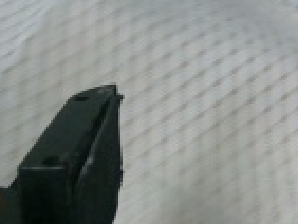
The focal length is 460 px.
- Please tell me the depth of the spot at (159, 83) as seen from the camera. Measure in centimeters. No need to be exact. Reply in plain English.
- The distance between the lens and the spot at (159, 83) is 18 cm.
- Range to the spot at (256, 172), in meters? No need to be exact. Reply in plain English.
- The depth of the spot at (256, 172) is 0.16 m.
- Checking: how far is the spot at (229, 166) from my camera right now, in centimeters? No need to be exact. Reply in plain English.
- The spot at (229, 166) is at a depth of 16 cm.
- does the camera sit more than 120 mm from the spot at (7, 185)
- Yes
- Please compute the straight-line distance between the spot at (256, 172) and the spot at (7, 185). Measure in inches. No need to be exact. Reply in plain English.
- The actual distance between the spot at (256, 172) and the spot at (7, 185) is close to 3 in.
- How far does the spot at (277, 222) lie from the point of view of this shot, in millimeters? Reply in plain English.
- In this image, the depth of the spot at (277, 222) is roughly 150 mm.
